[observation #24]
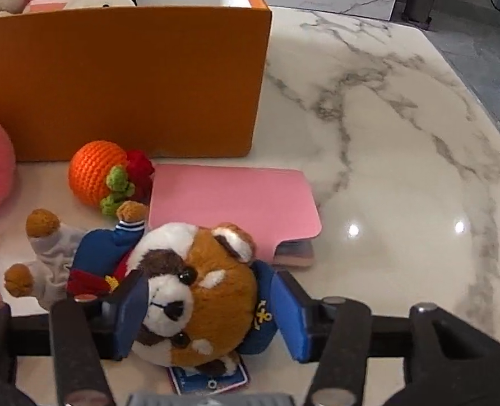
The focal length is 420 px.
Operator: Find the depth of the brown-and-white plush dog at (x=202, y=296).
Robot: 172 mm
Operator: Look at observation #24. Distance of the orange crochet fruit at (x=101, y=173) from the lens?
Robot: 235 mm
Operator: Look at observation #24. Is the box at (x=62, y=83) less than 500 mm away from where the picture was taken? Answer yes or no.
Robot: yes
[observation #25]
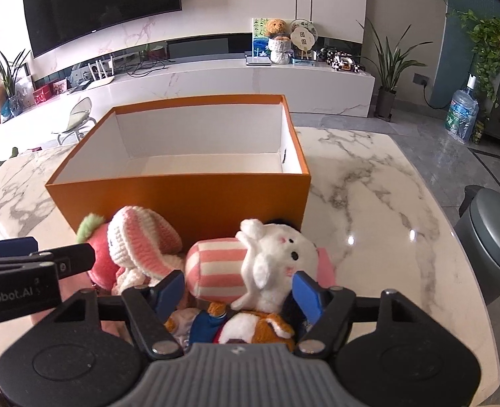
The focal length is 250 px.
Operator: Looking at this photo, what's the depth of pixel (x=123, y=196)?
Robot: 232 mm
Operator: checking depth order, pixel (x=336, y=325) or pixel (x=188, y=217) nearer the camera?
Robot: pixel (x=336, y=325)
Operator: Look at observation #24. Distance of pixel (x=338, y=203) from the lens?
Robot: 293 mm
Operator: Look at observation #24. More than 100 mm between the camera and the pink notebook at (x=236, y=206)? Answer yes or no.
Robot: yes
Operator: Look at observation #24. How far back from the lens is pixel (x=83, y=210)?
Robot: 257 mm
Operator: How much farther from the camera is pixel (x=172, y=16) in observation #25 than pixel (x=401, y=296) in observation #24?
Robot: 943 mm
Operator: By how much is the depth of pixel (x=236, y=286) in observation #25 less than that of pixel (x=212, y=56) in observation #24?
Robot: 62 mm
